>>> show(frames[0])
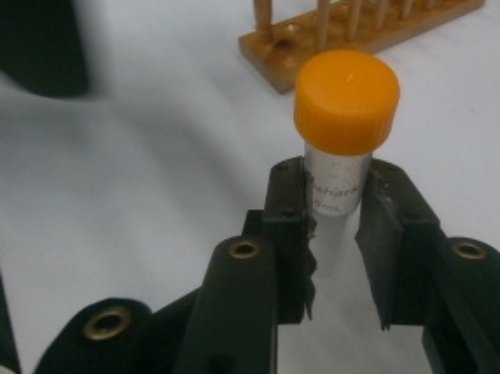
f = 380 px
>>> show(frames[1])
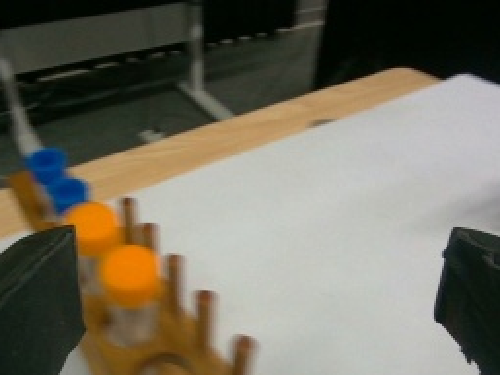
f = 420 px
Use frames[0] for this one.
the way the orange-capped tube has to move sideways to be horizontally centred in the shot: left.
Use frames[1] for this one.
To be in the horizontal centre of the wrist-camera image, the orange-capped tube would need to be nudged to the right.
